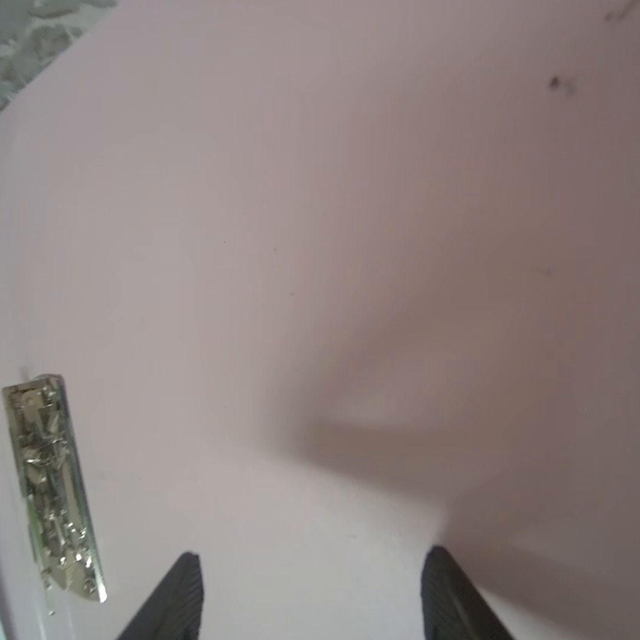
Prompt: The small silver metal clip at (64, 548) vs the pink cover at (296, 220), closer to tool tip?
Response: The pink cover.

